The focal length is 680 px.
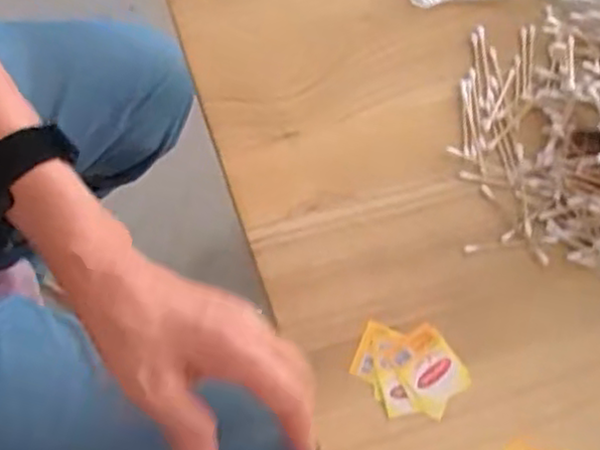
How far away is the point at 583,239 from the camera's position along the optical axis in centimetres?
50.9

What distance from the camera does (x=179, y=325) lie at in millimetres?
334

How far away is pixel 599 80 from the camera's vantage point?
0.535 meters

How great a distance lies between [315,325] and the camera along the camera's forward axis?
46.3 centimetres

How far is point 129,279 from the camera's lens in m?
0.337

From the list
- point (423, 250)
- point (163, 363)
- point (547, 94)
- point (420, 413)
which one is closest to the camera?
point (163, 363)

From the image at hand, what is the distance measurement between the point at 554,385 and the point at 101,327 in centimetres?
30.6

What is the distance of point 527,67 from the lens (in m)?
0.568

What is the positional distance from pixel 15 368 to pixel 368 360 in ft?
0.736

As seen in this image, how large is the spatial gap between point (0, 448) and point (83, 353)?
74 millimetres

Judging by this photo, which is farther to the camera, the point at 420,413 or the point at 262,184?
the point at 262,184

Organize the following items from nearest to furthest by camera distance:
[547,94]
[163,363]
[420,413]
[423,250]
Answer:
[163,363] < [420,413] < [423,250] < [547,94]

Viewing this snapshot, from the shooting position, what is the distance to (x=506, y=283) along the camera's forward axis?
492mm

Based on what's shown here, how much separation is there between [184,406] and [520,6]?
446 mm

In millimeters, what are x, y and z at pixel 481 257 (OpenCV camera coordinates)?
(128, 23, 497)

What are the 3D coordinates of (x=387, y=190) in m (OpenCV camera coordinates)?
(0.063, -0.026, 0.507)

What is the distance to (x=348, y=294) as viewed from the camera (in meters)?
0.473

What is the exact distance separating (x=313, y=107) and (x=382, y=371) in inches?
8.17

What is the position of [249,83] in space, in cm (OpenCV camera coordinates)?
(-4.1, -11.1, 52.4)

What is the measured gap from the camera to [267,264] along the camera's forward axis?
0.476 m

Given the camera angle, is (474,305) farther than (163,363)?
Yes

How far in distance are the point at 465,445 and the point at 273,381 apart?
0.163 m
